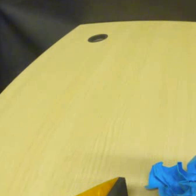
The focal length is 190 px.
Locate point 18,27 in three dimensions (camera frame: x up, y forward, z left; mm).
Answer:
(364, 794, 415)

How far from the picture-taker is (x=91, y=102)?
1.020 ft

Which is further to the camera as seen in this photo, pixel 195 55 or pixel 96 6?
pixel 96 6

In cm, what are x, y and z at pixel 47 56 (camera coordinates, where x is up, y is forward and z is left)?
(12.8, 51.6, 15.2)

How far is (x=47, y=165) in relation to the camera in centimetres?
23.8

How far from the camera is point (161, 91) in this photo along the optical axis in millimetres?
287

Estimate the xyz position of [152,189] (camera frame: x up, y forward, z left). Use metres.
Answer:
(-0.113, 0.173, -0.050)

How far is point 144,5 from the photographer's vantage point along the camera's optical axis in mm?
524

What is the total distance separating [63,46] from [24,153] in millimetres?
378

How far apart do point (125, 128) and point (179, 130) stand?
0.073 meters

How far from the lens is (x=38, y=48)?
0.846 m

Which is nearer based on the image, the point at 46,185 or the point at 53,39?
the point at 46,185

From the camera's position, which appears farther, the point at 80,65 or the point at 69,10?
the point at 69,10

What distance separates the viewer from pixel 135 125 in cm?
24.9

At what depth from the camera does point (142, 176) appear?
19.0 centimetres

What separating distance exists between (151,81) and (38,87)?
24.2 centimetres

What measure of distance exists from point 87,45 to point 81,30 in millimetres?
170

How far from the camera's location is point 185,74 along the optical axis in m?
0.304

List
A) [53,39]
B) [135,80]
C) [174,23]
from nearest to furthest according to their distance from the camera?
[135,80] → [174,23] → [53,39]

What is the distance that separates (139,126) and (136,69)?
150 mm

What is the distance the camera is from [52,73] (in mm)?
428

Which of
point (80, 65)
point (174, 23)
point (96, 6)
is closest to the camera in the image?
point (80, 65)

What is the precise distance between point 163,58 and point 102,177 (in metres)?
0.284
